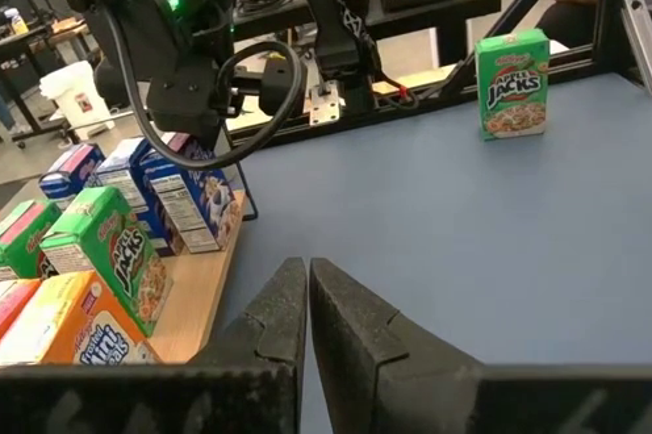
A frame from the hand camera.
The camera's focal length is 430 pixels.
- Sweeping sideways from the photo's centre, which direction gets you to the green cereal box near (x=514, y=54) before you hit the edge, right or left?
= right
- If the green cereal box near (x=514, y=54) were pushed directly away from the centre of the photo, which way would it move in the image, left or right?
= right
